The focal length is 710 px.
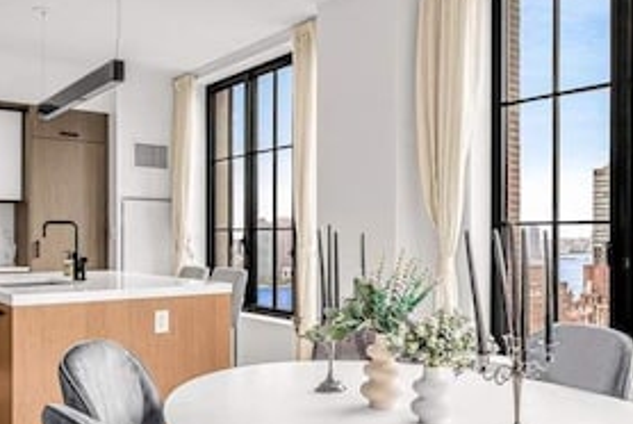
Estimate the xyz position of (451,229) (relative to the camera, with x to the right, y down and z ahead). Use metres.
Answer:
(0.73, 0.09, 3.75)

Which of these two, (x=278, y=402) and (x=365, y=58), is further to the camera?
(x=365, y=58)

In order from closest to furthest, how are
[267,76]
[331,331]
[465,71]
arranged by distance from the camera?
[331,331] < [465,71] < [267,76]

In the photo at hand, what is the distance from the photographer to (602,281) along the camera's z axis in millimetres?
3267

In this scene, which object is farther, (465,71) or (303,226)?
(303,226)

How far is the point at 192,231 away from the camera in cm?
707

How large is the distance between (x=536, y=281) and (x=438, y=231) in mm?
605

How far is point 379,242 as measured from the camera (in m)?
4.15

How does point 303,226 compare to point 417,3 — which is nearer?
point 417,3

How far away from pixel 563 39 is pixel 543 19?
0.65 feet

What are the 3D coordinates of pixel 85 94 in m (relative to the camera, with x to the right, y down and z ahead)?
(-1.41, -0.72, 4.68)

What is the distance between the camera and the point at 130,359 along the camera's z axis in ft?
7.12

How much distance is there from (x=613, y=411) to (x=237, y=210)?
5.20 meters

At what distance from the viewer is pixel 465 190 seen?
3830 millimetres

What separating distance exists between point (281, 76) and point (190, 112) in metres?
1.28

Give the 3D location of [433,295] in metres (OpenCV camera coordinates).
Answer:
(0.65, 0.46, 3.82)

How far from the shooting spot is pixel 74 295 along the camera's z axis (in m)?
3.57

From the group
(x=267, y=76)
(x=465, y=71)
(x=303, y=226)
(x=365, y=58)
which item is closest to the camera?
(x=465, y=71)

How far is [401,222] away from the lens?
13.2 feet

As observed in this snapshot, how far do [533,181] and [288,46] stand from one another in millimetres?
2900

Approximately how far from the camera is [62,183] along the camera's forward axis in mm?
7027

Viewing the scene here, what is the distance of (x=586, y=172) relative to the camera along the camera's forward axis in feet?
11.1

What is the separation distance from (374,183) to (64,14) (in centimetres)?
288
